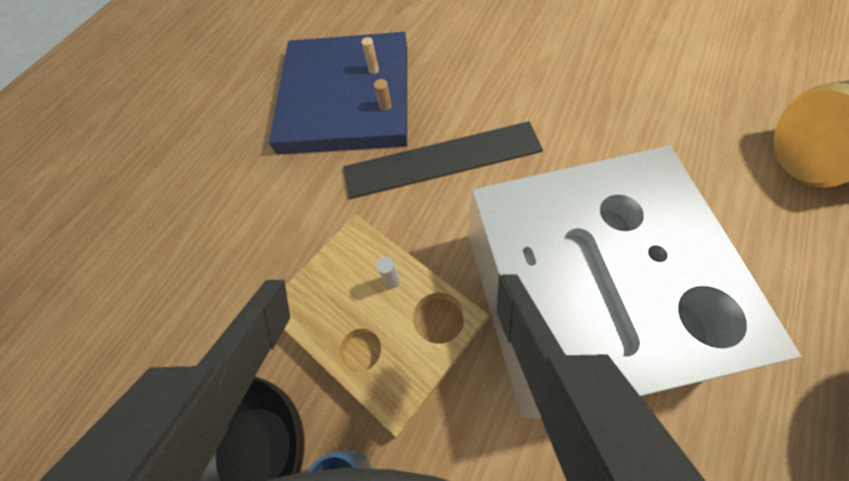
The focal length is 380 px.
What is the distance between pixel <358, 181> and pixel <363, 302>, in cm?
11 centimetres.
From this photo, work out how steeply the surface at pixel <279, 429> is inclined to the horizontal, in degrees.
1°.
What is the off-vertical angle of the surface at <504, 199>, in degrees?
90°.
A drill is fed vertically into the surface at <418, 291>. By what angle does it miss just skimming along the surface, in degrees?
90°.
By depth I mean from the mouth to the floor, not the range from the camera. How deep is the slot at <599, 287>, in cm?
1 centimetre.
